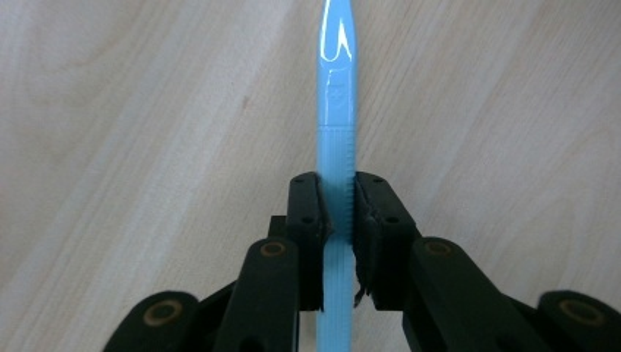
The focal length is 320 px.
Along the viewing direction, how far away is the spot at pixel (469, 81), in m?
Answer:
The spot at pixel (469, 81) is at a depth of 0.122 metres.
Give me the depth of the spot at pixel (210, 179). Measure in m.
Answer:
From where the picture was taken, the spot at pixel (210, 179) is about 0.124 metres away.
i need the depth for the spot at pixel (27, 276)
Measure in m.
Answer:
The depth of the spot at pixel (27, 276) is 0.126 metres.
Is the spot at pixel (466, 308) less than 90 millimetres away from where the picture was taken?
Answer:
yes
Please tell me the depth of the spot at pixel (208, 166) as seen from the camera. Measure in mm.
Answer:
From the viewpoint of this photo, the spot at pixel (208, 166) is 123 millimetres away.
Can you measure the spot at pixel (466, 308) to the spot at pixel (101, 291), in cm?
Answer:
The segment joining the spot at pixel (466, 308) and the spot at pixel (101, 291) has a length of 13.5 centimetres.
